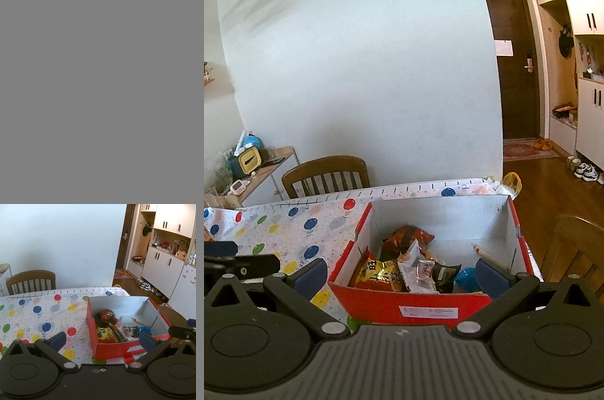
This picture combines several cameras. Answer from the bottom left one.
Question: Is the thin stick at 139,322 located more distant from the camera compared to the orange-yellow bag at 107,335? (Y/N)
Answer: Y

Question: Estimate depth: the red cardboard box at 113,349. No need to be exact.
Answer: about 285 mm

Question: Between the wooden chair at 32,275 and the point at 142,242, how much farther out is the latter? No need to be exact.
Answer: about 1843 mm

